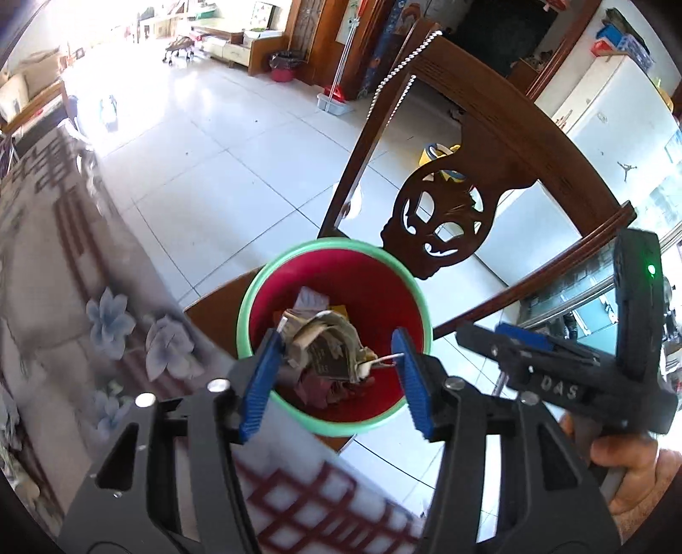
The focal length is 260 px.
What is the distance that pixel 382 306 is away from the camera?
16.53 inches

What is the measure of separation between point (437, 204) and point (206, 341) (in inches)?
15.04

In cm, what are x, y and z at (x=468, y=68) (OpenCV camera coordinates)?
(18.1, -27.8, 25.4)

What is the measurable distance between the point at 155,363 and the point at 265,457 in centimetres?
11.2

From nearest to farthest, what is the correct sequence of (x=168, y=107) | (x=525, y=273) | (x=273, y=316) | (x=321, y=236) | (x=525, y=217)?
1. (x=273, y=316)
2. (x=321, y=236)
3. (x=525, y=217)
4. (x=525, y=273)
5. (x=168, y=107)

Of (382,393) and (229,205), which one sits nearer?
(382,393)

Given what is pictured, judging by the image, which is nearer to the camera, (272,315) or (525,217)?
(272,315)

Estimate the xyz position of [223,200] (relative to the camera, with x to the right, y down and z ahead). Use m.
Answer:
(-0.546, -0.320, 1.131)

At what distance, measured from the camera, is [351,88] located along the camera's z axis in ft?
5.677

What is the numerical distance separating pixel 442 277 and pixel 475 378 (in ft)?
1.781

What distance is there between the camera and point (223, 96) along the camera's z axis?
1.541m

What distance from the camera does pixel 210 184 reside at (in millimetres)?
1152

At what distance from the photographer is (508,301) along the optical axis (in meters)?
0.358

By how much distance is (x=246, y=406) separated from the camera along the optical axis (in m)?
0.069

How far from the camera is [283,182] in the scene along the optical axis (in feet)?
4.183

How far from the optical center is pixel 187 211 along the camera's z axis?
3.435ft

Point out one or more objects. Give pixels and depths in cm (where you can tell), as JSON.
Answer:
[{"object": "crumpled wrapper", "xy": [324, 347]}, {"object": "red bin", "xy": [256, 294], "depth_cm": 29.1}, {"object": "tabletop", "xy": [56, 273]}]

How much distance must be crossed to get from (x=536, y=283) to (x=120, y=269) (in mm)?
524
